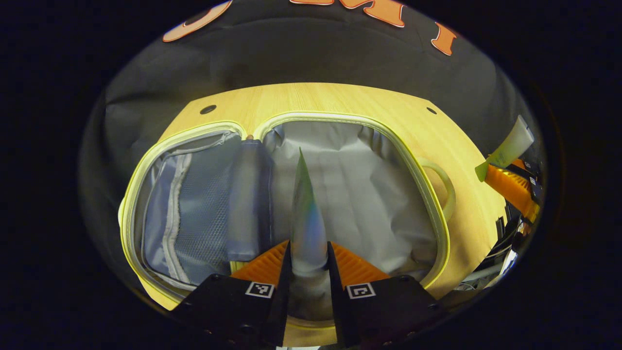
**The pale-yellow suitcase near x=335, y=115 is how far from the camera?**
10.1 inches

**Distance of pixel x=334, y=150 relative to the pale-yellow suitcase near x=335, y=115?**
2.9 inches

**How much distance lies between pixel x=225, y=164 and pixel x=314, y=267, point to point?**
9.0 inches

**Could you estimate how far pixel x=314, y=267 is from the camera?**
4.1 inches

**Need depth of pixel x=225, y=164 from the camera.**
9.4 inches

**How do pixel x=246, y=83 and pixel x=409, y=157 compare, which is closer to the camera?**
pixel x=409, y=157

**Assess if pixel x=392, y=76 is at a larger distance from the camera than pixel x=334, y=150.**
yes

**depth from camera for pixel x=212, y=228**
6.9 inches

